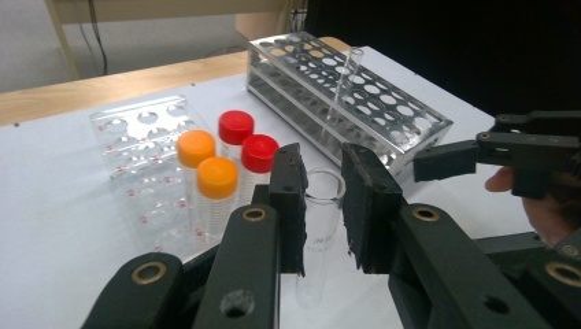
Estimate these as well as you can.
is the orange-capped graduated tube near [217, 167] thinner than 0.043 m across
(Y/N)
Y

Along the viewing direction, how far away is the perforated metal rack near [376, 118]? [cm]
Seen from the camera, the perforated metal rack near [376, 118] lies at a depth of 30 cm.

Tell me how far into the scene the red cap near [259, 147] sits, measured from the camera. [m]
The red cap near [259, 147] lies at roughly 0.16 m from the camera.

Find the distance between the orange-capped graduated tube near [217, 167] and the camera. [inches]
Along the camera's viewing axis, the orange-capped graduated tube near [217, 167] is 6 in out.

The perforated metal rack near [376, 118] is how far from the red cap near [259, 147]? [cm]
Going straight from the red cap near [259, 147] to the perforated metal rack near [376, 118] covers 18 cm.

